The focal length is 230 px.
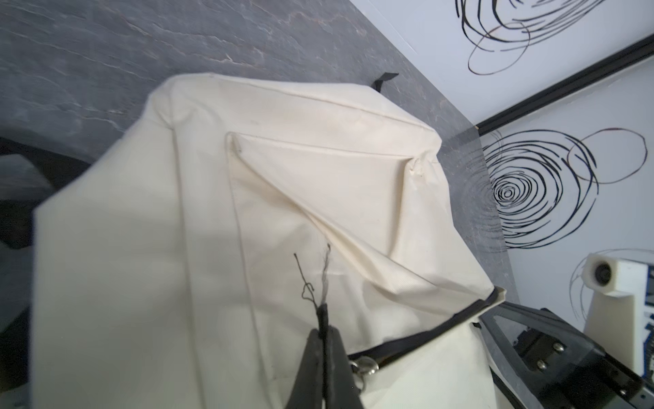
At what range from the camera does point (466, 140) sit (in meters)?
0.603

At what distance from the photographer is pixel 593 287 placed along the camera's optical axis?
0.698 feet

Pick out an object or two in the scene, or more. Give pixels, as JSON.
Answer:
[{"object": "black zip-pull cord", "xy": [322, 319]}]

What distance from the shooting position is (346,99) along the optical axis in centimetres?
20.6

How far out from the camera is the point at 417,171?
281 mm

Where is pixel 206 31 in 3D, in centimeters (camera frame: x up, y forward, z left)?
(15.4, 21.5, 11.1)

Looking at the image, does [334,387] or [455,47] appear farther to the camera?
[455,47]

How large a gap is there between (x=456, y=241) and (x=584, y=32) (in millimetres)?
603

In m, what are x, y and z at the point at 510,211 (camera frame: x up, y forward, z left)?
(-0.013, 0.642, -0.522)

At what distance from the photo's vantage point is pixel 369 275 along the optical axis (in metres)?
0.180

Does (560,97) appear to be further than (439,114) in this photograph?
Yes

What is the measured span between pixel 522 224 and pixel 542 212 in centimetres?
5.1

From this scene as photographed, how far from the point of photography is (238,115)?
163 millimetres

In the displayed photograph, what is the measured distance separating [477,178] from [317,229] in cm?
57.6

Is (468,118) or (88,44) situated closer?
(88,44)

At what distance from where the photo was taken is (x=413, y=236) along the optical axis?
9.35 inches

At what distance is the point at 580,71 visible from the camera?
56.6 cm

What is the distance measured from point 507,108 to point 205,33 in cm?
80.6
